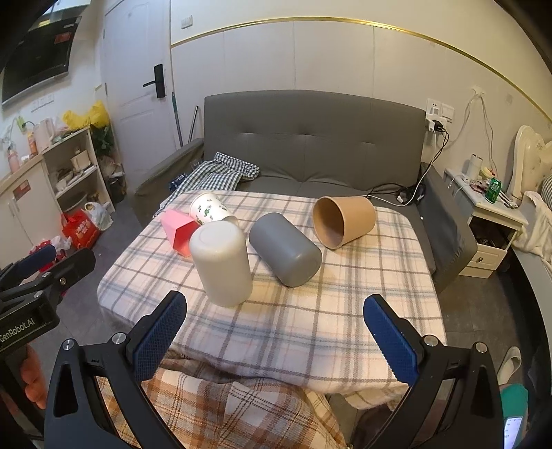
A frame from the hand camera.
Question: Horizontally in the photo, is the path from the brown paper cup at 344,219 to the white cup at 206,209 to the right or to the left?
Answer: left

Question: Can you tell me if the brown paper cup at 344,219 is too wide for a gripper that opens to 0.04 m? Yes or no?
Answer: yes

